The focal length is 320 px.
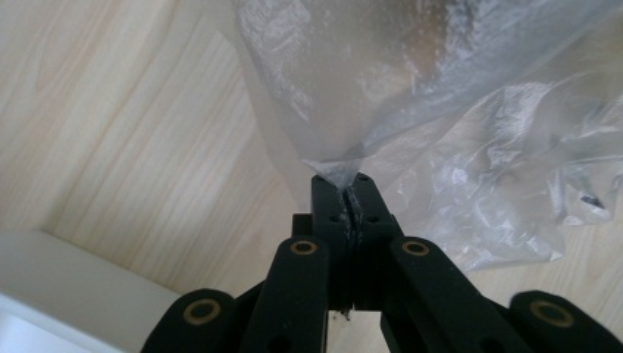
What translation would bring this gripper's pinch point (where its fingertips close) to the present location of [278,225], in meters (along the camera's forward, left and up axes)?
(0.077, 0.029, -0.022)

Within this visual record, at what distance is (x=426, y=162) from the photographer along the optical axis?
0.607ft

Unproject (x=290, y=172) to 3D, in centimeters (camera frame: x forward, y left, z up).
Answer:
(19.2, 1.3, 0.2)

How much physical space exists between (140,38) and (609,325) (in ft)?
1.082

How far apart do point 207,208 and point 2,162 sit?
0.427 feet

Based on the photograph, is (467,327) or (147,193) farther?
(147,193)

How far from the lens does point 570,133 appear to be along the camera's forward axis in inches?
7.16

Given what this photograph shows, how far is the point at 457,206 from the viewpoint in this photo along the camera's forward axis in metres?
0.186

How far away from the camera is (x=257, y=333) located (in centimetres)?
5.0

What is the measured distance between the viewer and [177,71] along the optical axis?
0.195 meters

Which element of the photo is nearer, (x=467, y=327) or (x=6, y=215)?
(x=467, y=327)

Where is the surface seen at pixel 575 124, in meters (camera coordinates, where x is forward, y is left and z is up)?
(0.182, -0.151, 0.030)

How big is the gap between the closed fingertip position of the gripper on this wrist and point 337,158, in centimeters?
2.3

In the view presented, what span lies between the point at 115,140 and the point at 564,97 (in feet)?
0.875

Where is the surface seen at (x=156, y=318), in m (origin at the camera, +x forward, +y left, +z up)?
(0.147, 0.072, -0.066)

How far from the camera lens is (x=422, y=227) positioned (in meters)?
0.187

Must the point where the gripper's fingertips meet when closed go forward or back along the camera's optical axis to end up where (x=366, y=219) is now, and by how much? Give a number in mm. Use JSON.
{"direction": "back", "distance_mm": 27}

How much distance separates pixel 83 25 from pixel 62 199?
108mm

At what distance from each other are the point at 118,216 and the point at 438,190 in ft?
0.629

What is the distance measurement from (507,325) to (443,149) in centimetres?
14.6

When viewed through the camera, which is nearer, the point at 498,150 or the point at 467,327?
the point at 467,327

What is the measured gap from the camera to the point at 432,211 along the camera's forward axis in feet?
0.612

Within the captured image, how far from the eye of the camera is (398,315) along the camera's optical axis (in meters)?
0.072

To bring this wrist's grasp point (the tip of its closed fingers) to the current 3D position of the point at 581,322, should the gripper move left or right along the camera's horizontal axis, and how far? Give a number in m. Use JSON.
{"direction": "right", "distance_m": 0.037}

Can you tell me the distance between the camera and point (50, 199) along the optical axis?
0.193m
